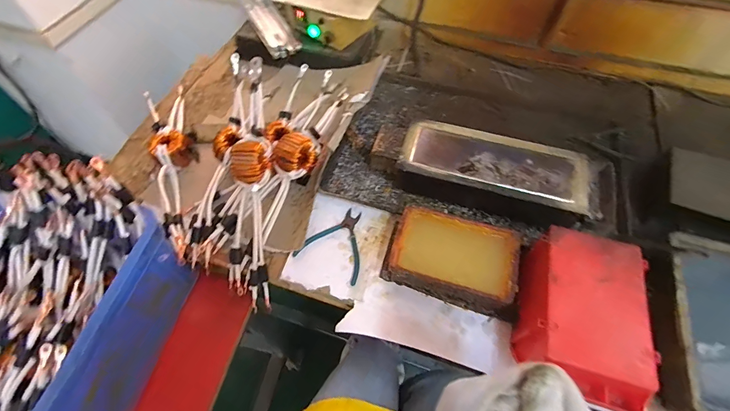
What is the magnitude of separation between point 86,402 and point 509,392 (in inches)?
22.21

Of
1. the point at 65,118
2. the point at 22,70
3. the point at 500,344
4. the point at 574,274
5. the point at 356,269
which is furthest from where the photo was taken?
the point at 65,118

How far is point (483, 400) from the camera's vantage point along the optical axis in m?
0.292

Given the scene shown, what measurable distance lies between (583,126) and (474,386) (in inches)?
31.80

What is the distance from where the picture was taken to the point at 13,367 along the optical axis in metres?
0.493

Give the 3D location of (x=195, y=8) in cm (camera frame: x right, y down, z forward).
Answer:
(-62.5, -72.4, 128.1)

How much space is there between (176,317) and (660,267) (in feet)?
3.036

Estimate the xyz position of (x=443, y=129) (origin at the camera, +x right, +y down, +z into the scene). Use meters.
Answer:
(0.160, -0.156, 0.710)

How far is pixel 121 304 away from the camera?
1.717 ft

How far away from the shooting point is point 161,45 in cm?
131.6

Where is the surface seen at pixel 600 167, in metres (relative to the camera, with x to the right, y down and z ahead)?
(0.457, -0.074, 0.676)

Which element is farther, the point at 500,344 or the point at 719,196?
the point at 719,196

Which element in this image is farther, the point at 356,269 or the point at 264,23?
the point at 264,23

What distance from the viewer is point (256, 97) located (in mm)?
690

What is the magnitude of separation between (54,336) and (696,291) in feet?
5.657

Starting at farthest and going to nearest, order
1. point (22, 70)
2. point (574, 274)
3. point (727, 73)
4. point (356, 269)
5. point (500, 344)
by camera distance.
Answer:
point (22, 70), point (727, 73), point (356, 269), point (500, 344), point (574, 274)

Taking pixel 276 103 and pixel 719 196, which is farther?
pixel 276 103

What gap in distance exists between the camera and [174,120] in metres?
0.822

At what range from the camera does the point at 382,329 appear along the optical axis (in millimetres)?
573

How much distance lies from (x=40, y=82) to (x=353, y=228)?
1.368m

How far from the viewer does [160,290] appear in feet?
1.985

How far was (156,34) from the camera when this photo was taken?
1283 mm

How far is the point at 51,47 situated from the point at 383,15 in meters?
1.058
